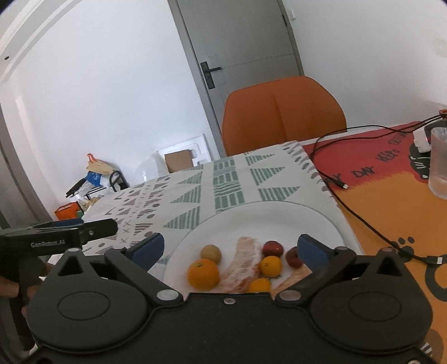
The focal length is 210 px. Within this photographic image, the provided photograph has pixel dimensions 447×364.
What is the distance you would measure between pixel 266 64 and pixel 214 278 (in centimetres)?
168.4

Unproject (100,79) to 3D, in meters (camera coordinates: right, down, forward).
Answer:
(-1.184, -0.966, 1.463)

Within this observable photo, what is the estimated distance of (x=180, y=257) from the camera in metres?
0.253

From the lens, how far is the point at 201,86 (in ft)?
5.100

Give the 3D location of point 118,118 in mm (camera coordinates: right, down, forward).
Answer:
(-1027, -611, 1658)

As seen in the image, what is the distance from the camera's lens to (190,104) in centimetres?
163.1

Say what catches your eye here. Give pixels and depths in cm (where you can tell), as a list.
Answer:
- white plate [266,209]: 28.8 cm
- black cable [375,232]
- small yellowish fruit [211,251]: 25.4 cm
- ribbed glass [439,162]
- raw meat strip [244,259]: 23.7 cm

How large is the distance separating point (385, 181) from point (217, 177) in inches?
14.29

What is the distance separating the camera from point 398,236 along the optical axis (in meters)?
0.204

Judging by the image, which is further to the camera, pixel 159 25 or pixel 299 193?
pixel 159 25

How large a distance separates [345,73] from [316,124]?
0.508 meters

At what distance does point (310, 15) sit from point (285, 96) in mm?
790

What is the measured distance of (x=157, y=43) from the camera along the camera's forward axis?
1.364 metres

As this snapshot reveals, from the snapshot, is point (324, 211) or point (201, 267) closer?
point (201, 267)

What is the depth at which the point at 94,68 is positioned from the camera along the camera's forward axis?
1405mm

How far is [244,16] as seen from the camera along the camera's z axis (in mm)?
1268

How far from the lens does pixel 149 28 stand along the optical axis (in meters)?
1.285

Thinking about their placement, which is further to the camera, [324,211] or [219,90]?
[219,90]
